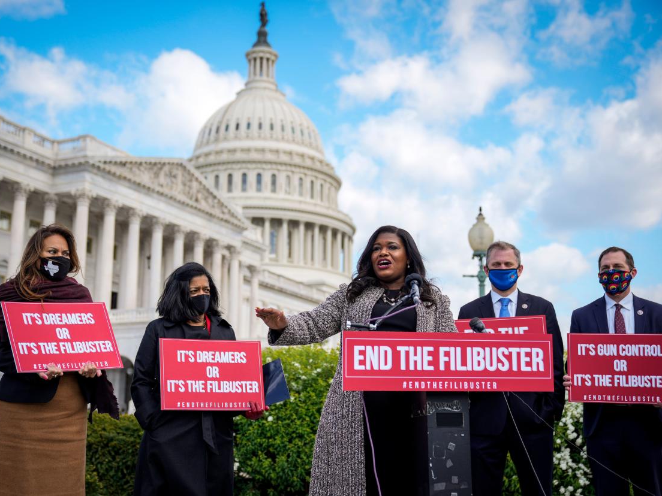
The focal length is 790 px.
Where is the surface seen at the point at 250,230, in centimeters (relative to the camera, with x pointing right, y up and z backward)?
(-671, 147, -6570)

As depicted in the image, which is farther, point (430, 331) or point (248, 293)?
point (248, 293)

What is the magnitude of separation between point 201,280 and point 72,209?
140 ft

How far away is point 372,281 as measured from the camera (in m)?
5.96

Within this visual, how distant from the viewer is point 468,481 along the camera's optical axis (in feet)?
16.0

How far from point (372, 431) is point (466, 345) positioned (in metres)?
0.87

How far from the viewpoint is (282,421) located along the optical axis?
11052mm

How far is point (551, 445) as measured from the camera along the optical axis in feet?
21.5

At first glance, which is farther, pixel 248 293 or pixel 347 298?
pixel 248 293

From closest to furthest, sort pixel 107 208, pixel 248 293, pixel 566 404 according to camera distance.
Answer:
pixel 566 404
pixel 107 208
pixel 248 293

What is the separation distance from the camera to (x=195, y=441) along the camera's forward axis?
20.0 ft

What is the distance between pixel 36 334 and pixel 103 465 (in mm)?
5459

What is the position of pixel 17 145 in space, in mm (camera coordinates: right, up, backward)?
(-16520, 5422, -41444)

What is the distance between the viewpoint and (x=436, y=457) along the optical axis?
4.86 m

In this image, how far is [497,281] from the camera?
23.0 feet

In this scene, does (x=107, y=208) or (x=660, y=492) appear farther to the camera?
(x=107, y=208)

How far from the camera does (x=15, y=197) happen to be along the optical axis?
42.0 meters

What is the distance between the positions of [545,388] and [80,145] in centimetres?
4312

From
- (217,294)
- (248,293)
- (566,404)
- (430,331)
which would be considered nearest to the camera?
(430,331)

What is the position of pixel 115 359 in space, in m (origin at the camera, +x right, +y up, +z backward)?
(-1.75, -0.91, -6.41)

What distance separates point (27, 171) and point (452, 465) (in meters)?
41.7

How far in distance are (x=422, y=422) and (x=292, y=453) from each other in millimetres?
6029

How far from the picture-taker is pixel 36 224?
46.1 meters
